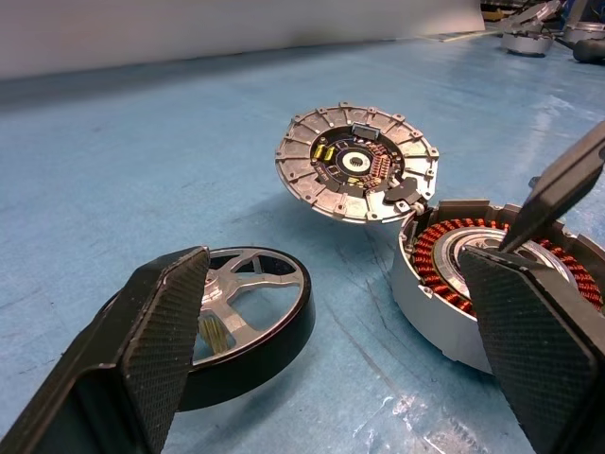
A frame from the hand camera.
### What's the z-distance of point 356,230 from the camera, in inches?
9.1 inches

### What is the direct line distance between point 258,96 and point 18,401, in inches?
14.7 inches

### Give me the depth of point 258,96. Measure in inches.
17.1 inches

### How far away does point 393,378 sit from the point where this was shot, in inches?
5.9 inches

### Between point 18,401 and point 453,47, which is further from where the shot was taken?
Point 453,47

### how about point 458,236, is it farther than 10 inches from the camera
No

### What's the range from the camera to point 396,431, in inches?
5.2 inches

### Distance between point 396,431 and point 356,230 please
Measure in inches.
4.8 inches

